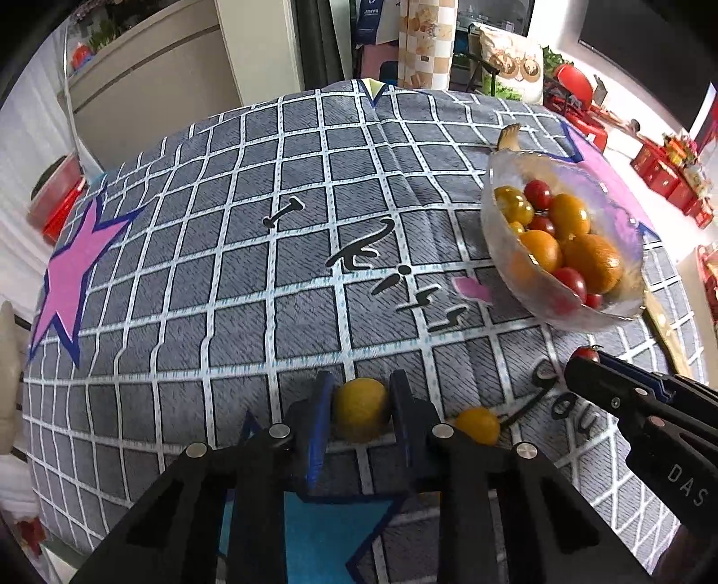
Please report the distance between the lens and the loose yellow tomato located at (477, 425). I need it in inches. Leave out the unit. 4.2
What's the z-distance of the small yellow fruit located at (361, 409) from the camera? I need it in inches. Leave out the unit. 4.1
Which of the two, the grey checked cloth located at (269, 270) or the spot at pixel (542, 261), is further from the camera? grey checked cloth located at (269, 270)
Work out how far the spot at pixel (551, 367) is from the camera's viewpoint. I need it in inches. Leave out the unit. 5.1
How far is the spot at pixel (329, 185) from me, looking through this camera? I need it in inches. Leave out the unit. 7.4
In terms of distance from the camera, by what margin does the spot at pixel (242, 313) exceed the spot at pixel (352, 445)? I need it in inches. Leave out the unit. 1.1
